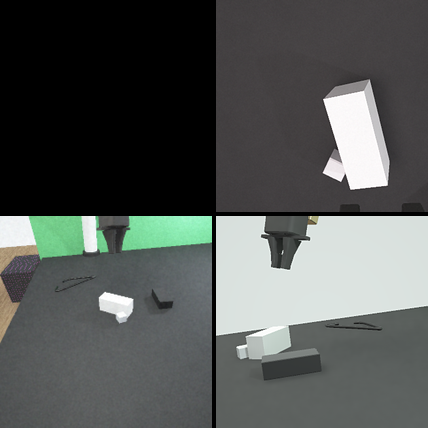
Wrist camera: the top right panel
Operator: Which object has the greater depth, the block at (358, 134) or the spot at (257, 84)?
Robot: The spot at (257, 84).
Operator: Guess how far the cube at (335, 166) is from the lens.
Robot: 259 mm.
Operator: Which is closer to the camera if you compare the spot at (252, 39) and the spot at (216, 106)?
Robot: The spot at (252, 39).
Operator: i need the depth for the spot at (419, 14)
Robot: 210 mm.
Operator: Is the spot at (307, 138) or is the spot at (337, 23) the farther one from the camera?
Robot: The spot at (307, 138).
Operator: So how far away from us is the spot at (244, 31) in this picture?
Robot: 262 mm.
